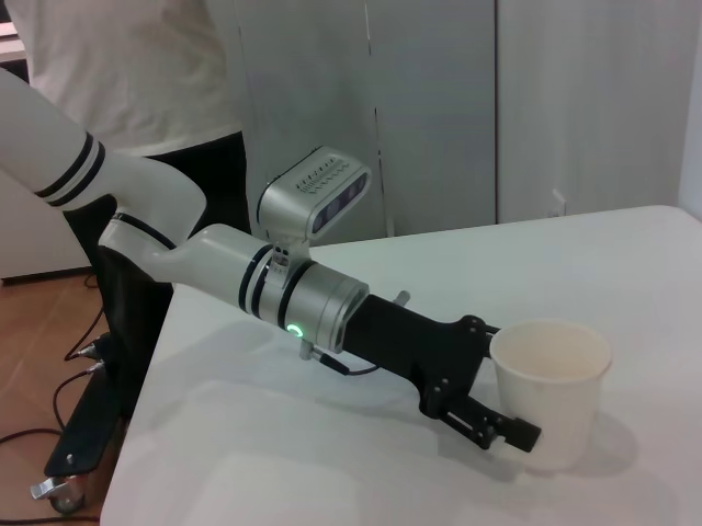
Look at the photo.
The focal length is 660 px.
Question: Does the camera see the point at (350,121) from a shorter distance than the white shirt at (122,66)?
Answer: Nope

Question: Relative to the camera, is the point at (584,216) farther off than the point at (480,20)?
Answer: Nope

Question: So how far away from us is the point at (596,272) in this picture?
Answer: Approx. 0.712 meters

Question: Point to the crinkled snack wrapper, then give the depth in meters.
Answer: I can't spot any crinkled snack wrapper.

